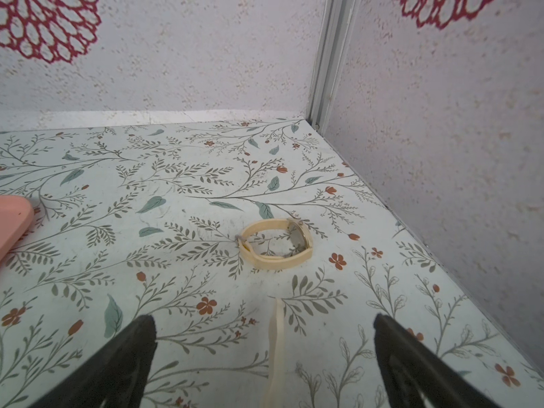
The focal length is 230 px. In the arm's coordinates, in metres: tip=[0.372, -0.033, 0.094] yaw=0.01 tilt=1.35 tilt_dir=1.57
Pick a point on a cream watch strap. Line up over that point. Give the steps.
Cream watch strap: at (275, 243)
Where the gripper would land: (257, 389)
Gap right in the image ≈ 0.017 m
Gap up in the image ≈ 0.113 m
Image right, in the arm's axes = (cos(yaw), sin(yaw)) = (cos(0.01), sin(0.01)) = (1.000, 0.010)
Image up, in the arm's axes = (-sin(yaw), cos(yaw)) = (-0.010, 1.000)
Move = gap right × image right + gap up × image up = 0.017 × (1.000, 0.010) + 0.113 × (-0.010, 1.000) = (0.016, 0.113) m
New position = tip + move = (0.372, -0.033) + (0.016, 0.113) = (0.388, 0.080) m
Length of the move = √(0.016² + 0.113²) = 0.114 m
Lined up to begin with (within 0.02 m)? 0.114 ≥ 0.02, so no
